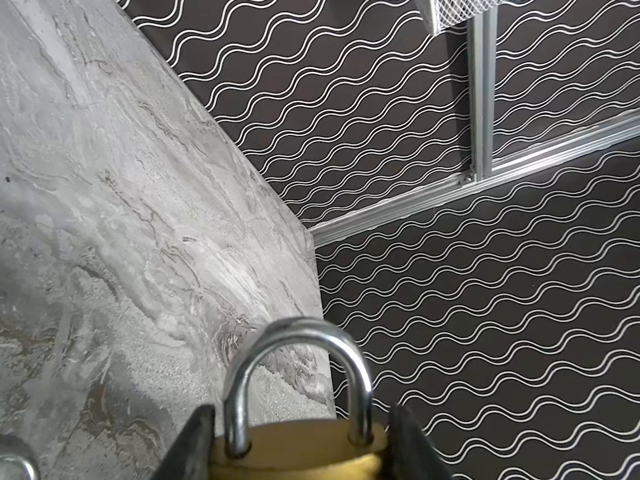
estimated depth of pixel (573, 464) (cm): 52
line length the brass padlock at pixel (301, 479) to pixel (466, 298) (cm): 67
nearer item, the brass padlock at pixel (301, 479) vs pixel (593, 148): brass padlock at pixel (301, 479)
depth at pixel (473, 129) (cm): 63
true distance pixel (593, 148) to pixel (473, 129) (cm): 28
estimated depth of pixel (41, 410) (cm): 19
